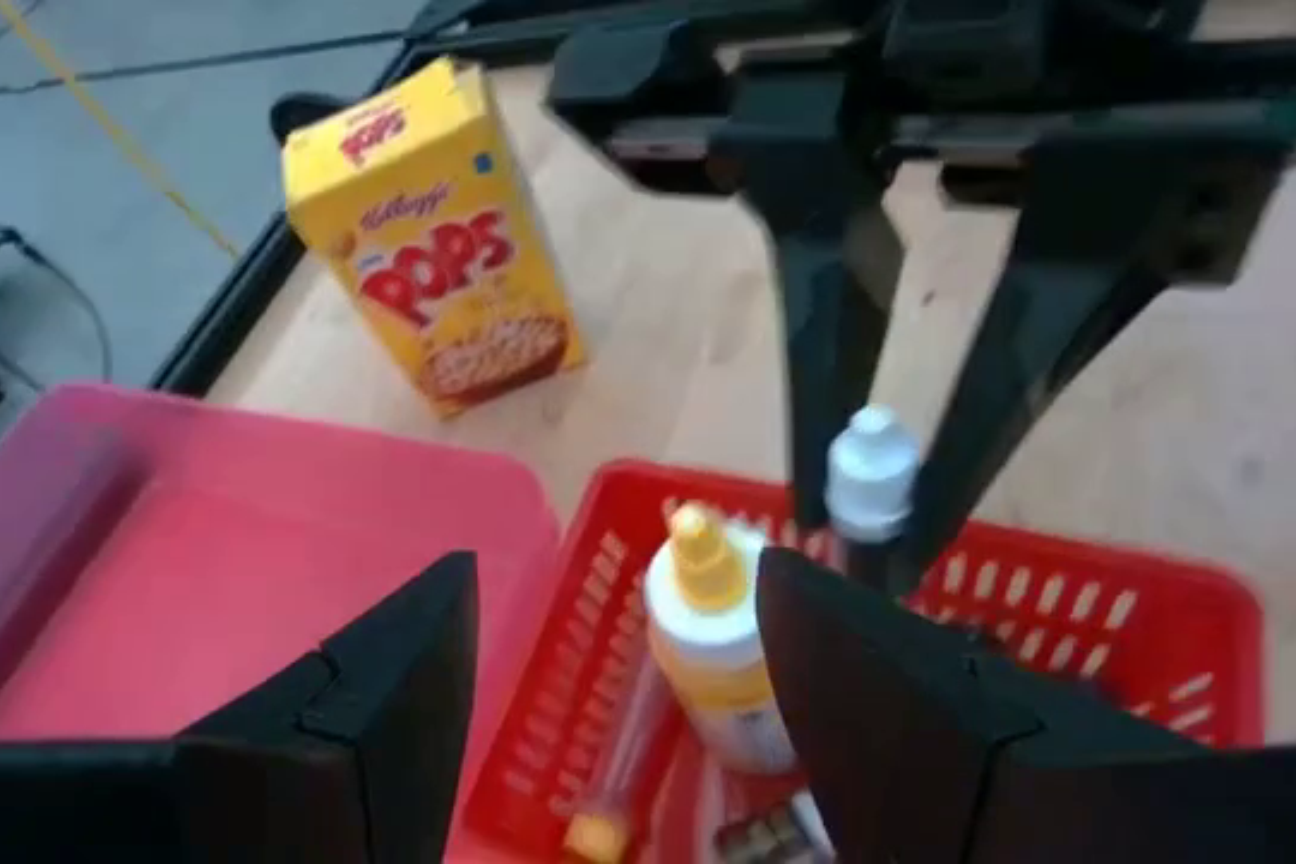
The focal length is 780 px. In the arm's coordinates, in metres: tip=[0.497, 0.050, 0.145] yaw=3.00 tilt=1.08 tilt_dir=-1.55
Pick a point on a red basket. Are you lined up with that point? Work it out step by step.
Red basket: pixel (1129, 620)
Spot straight below the gripper: (725, 826)
Offset right in the picture ≈ 0.102 m
Offset up in the picture ≈ 0.028 m
Picture right, in the arm's axes = (cos(yaw), sin(yaw)) = (cos(3.00), sin(3.00)) = (-0.990, 0.141)
Picture up, in the arm's axes = (-sin(yaw), cos(yaw)) = (-0.141, -0.990)
Move = offset right × picture right + offset up × picture up = 0.102 × (-0.990, 0.141) + 0.028 × (-0.141, -0.990) = (-0.105, -0.013) m
Target = tip + move = (0.497, 0.050) + (-0.105, -0.013) = (0.392, 0.037) m
Distance to move = √((-0.105)² + (-0.013)²) = 0.106 m
Lined up (within 0.02 m)? 0.106 ≥ 0.02, so no
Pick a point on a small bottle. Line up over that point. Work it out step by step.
Small bottle: pixel (697, 586)
Spot straight below the gripper: (725, 826)
Offset right in the picture ≈ 0.009 m (as if seen from straight overhead; perspective puts the point's pixel left of the landing spot)
Offset up in the picture ≈ 0.017 m
Picture right, in the arm's axes = (cos(yaw), sin(yaw)) = (cos(3.00), sin(3.00)) = (-0.990, 0.141)
Picture up, in the arm's axes = (-sin(yaw), cos(yaw)) = (-0.141, -0.990)
Move = offset right × picture right + offset up × picture up = 0.009 × (-0.990, 0.141) + 0.017 × (-0.141, -0.990) = (-0.011, -0.016) m
Target = tip + move = (0.497, 0.050) + (-0.011, -0.016) = (0.486, 0.034) m
Distance to move = √((-0.011)² + (-0.016)²) = 0.019 m
Already lined up (within 0.02 m)? 0.019 < 0.02, so yes
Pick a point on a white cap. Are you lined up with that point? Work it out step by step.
White cap: pixel (874, 452)
Spot straight below the gripper: (725, 826)
Offset right in the picture ≈ 0.043 m
Offset up in the picture ≈ 0.029 m
Picture right, in the arm's axes = (cos(yaw), sin(yaw)) = (cos(3.00), sin(3.00)) = (-0.990, 0.141)
Picture up, in the arm's axes = (-sin(yaw), cos(yaw)) = (-0.141, -0.990)
Move = offset right × picture right + offset up × picture up = 0.043 × (-0.990, 0.141) + 0.029 × (-0.141, -0.990) = (-0.047, -0.023) m
Target = tip + move = (0.497, 0.050) + (-0.047, -0.023) = (0.450, 0.027) m
Distance to move = √((-0.047)² + (-0.023)²) = 0.052 m
Lined up (within 0.02 m)? 0.052 ≥ 0.02, so no
